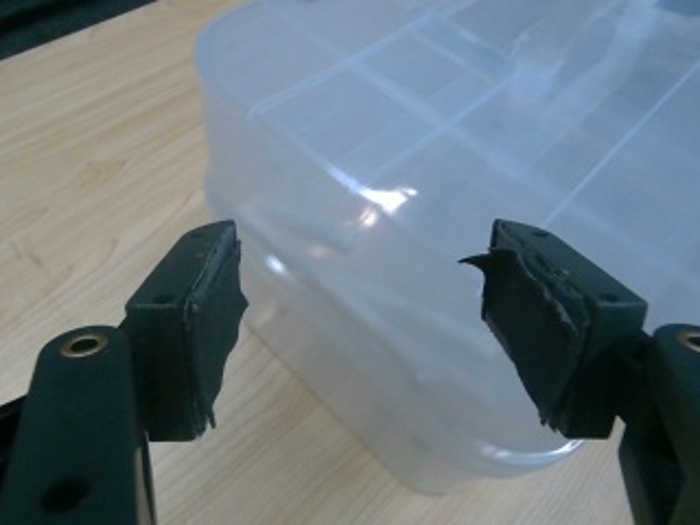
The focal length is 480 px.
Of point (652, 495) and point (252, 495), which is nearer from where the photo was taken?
point (652, 495)

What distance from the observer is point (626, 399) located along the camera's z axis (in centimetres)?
7.7

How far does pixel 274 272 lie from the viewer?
0.202 m

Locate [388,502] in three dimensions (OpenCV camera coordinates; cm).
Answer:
(2.0, 12.6, 25.0)

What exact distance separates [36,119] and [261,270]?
0.310m

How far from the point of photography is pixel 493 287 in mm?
111

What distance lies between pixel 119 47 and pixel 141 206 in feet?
0.674

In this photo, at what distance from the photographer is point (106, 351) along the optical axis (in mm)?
69

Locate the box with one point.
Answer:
(477,197)

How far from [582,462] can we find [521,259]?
231 millimetres

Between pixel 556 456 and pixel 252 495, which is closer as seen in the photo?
pixel 556 456

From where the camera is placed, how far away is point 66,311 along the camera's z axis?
0.292 m

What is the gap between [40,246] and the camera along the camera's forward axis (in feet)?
1.039

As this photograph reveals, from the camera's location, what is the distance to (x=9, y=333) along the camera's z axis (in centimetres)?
28.1

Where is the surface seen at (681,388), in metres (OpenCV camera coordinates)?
(0.043, 0.016, 0.064)

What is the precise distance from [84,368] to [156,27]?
1.636ft

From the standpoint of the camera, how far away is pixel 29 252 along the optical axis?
31.3 cm
